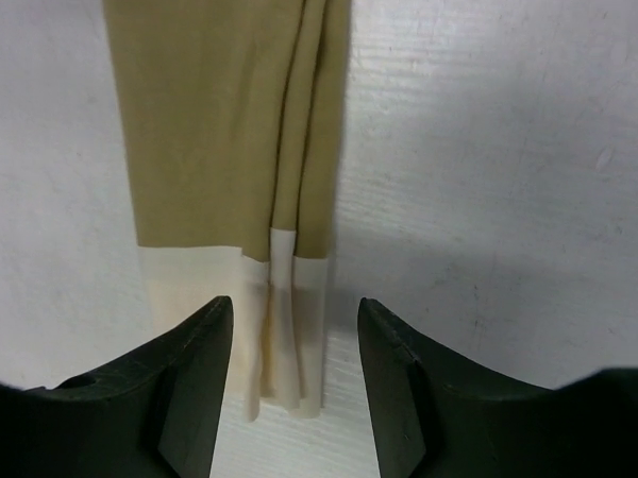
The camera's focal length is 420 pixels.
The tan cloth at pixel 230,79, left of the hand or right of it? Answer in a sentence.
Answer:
To bring the tool in line with the tan cloth at pixel 230,79, nudge it left.
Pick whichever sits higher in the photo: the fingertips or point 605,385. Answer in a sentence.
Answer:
In the photo, the fingertips appear higher than point 605,385.
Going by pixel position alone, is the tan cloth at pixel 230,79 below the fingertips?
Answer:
No.
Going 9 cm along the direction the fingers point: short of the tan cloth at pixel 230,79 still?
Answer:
No.
